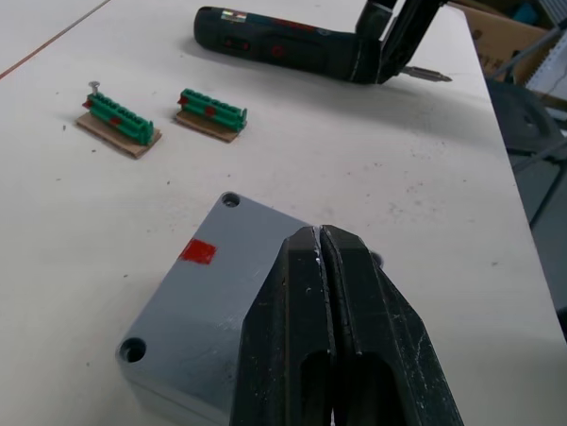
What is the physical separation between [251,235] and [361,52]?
9.46 inches

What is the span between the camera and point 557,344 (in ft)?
0.686

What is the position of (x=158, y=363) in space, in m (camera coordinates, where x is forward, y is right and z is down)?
(0.110, -0.037, 0.044)

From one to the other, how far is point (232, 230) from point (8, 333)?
0.107 metres

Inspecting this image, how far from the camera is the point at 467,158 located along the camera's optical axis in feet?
1.004

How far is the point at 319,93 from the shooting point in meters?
0.320

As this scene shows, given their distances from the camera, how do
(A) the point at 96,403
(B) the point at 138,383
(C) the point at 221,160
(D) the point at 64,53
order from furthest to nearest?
1. (D) the point at 64,53
2. (C) the point at 221,160
3. (A) the point at 96,403
4. (B) the point at 138,383

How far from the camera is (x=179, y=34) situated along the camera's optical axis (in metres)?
0.337

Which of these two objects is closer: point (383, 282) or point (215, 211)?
point (383, 282)

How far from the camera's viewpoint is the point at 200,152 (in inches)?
9.69

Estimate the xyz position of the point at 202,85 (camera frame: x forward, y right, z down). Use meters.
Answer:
(0.294, -0.065, -0.102)

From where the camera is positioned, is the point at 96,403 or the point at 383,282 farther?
the point at 96,403

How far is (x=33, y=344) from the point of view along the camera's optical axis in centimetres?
15.5

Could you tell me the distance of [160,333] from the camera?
0.115 meters

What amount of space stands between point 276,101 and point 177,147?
97 millimetres

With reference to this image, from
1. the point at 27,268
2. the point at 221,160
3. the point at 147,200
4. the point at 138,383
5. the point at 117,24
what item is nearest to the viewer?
the point at 138,383

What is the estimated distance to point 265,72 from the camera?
0.325m

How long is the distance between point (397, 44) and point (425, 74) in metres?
0.072

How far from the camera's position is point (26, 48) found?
280 mm

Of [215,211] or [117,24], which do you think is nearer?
[215,211]

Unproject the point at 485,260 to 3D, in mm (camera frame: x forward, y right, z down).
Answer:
(238, 130, 30)

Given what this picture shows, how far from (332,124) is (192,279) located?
204mm
